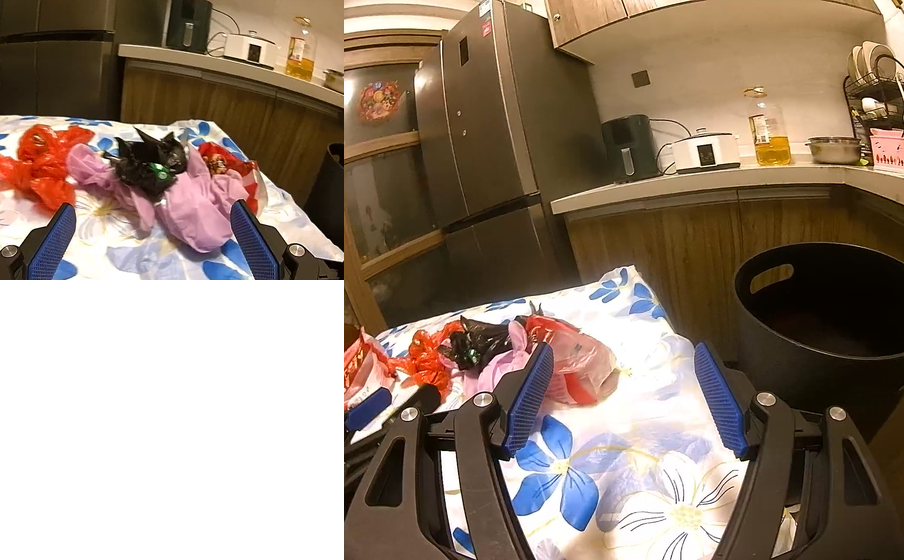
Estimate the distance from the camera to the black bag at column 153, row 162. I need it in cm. 20.2 cm.
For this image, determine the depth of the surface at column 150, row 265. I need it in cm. 16.6 cm.
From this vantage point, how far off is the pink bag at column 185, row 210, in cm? 18.0 cm.
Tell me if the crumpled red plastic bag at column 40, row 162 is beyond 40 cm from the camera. Nope.
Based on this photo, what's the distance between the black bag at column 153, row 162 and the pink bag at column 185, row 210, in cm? 5.1 cm.
